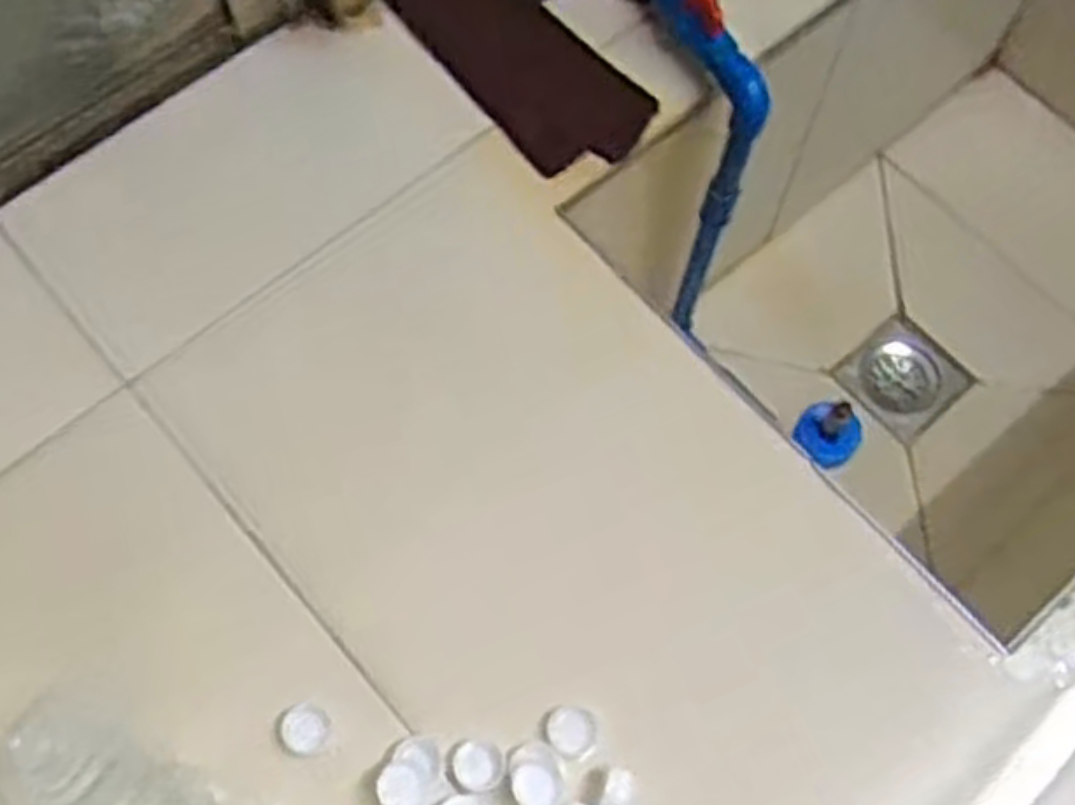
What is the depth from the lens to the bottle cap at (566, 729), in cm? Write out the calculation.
Edges: (540, 730), (598, 730)
Physical span across the view ≈ 3.3 cm
Span in the image = 598 - 540 = 58 px
Focal length ≈ 1210 px
Depth = focal length · physical span / span in the image = 1210 · 3.3 / 58 = 68.8 cm
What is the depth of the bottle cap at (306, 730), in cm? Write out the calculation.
Edges: (275, 730), (331, 730)
Physical span across the view ≈ 3.1 cm
Span in the image = 331 - 275 = 56 px
Depth = focal length · physical span / span in the image = 1210 · 3.1 / 56 = 67.0 cm
